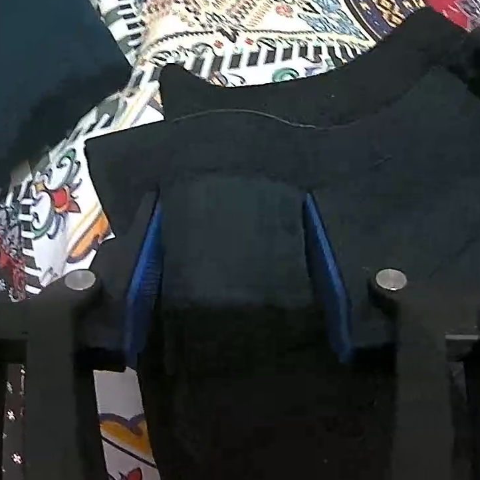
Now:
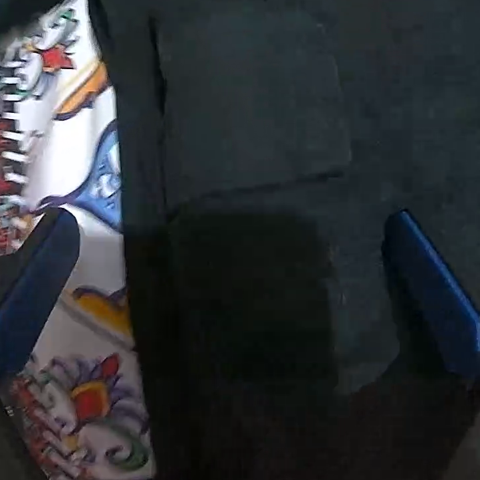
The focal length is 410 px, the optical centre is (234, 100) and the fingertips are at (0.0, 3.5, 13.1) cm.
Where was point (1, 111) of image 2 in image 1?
[20, 246]
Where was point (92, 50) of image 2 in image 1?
[94, 196]
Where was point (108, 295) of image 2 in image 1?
[128, 420]
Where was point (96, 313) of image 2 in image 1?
[118, 437]
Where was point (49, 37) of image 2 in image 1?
[56, 177]
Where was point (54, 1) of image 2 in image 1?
[60, 136]
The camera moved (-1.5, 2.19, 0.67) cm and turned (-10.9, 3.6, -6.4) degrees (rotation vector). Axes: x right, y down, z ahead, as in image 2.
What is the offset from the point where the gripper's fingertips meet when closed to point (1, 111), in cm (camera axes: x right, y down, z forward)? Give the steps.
Same point in image 1: (20, 246)
Lens distortion: too large to triangulate
Estimated depth ≈ 17.8 cm
Right of the camera ≈ -11.4 cm
Down from the camera ≈ 0.5 cm
From the fingertips = (right, down, depth) - fingertips = (-11.4, 0.5, 17.8) - (0.0, 3.5, 13.1) = (-11.4, -3.0, 4.7) cm
Between the fingers? no
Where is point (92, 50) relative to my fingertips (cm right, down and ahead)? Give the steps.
Same point in image 1: (94, 196)
Lens distortion: too large to triangulate
Estimated depth ≈ 15.8 cm
Right of the camera ≈ -5.8 cm
Down from the camera ≈ -2.0 cm
From the fingertips = (right, down, depth) - fingertips = (-5.8, -2.0, 15.8) - (0.0, 3.5, 13.1) = (-5.8, -5.5, 2.7) cm
Between the fingers? no
